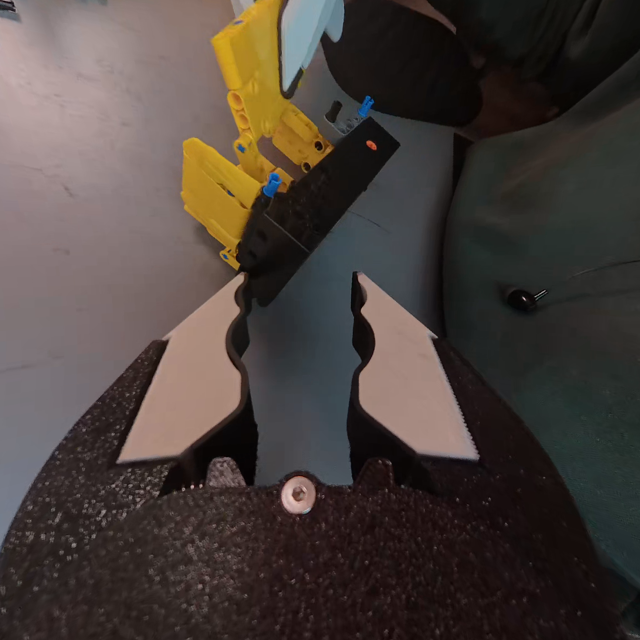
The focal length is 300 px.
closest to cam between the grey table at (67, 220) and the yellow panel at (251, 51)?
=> The yellow panel
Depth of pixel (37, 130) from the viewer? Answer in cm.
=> 14.9 cm
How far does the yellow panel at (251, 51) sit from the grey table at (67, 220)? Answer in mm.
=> 123 mm
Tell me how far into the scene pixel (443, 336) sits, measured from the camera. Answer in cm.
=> 23.7 cm
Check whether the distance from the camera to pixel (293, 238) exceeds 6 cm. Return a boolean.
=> True
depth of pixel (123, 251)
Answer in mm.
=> 155 mm
